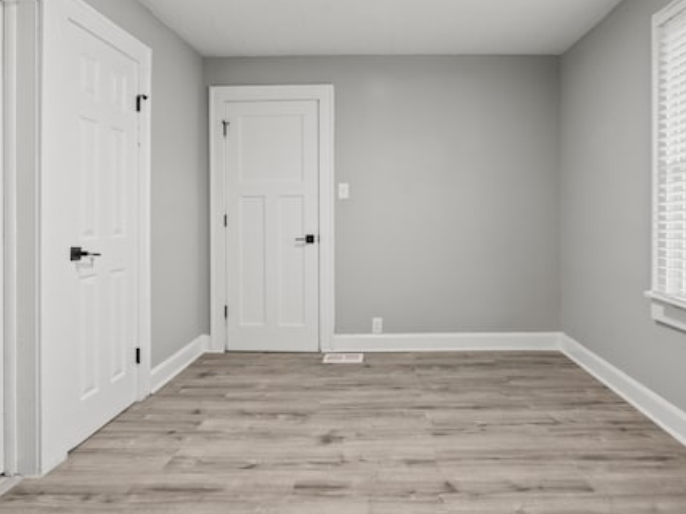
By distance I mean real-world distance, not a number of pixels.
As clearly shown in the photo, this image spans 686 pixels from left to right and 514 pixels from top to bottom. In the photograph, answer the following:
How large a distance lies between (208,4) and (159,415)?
239 cm

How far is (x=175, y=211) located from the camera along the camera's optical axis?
12.5ft

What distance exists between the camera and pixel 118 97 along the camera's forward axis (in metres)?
2.95

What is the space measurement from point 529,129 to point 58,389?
3.57 meters

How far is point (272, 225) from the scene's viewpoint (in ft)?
14.1

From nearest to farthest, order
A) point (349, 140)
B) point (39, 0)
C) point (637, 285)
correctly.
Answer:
point (39, 0), point (637, 285), point (349, 140)

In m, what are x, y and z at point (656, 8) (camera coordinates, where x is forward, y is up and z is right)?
(2.57, 1.29, 1.63)

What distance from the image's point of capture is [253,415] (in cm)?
302

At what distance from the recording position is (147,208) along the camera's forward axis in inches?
128

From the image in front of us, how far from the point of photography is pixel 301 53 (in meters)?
4.12

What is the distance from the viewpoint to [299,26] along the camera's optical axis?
3.50 m

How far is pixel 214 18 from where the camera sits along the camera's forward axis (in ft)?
11.2

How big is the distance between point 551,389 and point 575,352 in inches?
29.2

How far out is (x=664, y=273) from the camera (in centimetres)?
262

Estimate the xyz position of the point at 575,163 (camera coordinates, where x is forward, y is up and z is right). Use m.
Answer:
(3.78, 0.70, 1.73)

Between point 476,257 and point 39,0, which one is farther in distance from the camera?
point 476,257

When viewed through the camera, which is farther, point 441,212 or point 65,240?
point 441,212

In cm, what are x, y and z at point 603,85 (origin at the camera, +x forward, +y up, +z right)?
(327, 111, 169)

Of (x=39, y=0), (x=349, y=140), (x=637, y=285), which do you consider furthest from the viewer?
(x=349, y=140)

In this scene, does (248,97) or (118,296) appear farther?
(248,97)

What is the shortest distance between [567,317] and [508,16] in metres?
2.28

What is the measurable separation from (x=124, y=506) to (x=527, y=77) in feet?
12.6

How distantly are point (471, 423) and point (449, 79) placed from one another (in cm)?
264
